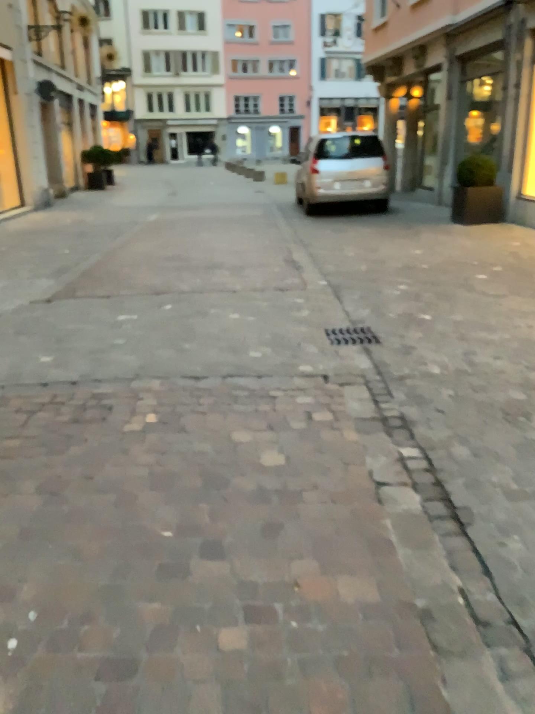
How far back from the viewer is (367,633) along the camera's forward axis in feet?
5.57

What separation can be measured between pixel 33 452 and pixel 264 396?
1.23 meters

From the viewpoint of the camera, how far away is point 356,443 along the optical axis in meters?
2.80

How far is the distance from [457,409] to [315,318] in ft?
6.28

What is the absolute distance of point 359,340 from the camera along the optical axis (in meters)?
4.26

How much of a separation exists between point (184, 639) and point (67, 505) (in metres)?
0.88

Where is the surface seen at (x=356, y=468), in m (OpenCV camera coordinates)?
(0.39, 0.51, 2.58)

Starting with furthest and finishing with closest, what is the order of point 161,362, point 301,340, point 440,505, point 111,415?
point 301,340 → point 161,362 → point 111,415 → point 440,505

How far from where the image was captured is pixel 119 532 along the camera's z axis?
7.10 feet

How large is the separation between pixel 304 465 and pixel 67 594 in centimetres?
111

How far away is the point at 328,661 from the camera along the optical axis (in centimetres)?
160

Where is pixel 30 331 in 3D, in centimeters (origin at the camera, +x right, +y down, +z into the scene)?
(-187, -14, 474)

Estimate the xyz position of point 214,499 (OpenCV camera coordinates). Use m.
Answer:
(-0.20, 0.59, 2.36)

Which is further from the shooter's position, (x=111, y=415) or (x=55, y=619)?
(x=111, y=415)

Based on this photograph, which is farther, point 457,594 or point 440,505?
point 440,505

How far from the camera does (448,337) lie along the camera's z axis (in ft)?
13.9

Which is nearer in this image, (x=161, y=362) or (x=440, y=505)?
(x=440, y=505)

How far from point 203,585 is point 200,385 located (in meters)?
1.70

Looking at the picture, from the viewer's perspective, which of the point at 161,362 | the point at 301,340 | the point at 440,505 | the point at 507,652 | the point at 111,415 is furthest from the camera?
the point at 301,340

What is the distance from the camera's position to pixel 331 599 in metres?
1.83

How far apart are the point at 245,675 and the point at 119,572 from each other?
0.60 metres

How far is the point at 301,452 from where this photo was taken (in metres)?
2.72

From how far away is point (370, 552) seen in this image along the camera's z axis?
2041mm
